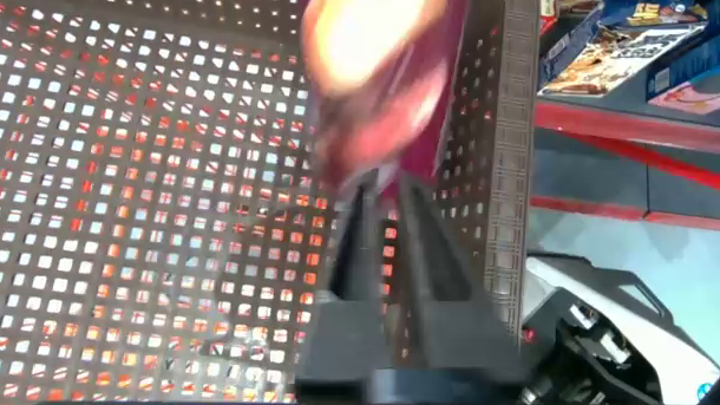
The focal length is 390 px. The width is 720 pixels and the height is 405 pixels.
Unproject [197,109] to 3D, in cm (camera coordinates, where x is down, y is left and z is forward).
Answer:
(-5.7, 10.0, 23.8)

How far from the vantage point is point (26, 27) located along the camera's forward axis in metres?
0.229

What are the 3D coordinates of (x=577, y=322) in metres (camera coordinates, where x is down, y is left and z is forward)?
(0.282, -0.508, 0.906)

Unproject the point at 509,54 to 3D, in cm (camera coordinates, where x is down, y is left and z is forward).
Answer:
(-6.8, -6.9, 18.1)

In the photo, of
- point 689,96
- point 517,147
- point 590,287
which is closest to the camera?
point 517,147

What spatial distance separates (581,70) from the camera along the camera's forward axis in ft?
1.719

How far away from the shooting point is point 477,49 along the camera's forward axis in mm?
204

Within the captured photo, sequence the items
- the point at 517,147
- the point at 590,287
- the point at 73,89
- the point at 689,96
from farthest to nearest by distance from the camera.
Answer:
the point at 590,287, the point at 689,96, the point at 73,89, the point at 517,147

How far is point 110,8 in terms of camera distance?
0.238 m

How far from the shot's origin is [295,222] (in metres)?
0.239

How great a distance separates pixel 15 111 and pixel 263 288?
0.180 meters

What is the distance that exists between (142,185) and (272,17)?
129 millimetres

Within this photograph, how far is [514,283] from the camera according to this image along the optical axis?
16.4 cm

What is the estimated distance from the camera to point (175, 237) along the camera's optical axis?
9.05 inches

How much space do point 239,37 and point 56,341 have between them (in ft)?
0.686

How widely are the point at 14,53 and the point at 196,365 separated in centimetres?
21.5

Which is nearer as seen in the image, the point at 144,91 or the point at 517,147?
the point at 517,147

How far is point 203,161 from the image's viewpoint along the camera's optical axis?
9.25 inches

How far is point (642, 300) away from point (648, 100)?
1.610ft

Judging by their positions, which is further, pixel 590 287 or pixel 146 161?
pixel 590 287

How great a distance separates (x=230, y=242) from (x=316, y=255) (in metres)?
0.053

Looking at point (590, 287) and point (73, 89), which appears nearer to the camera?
point (73, 89)

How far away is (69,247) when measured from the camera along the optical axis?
0.727 ft
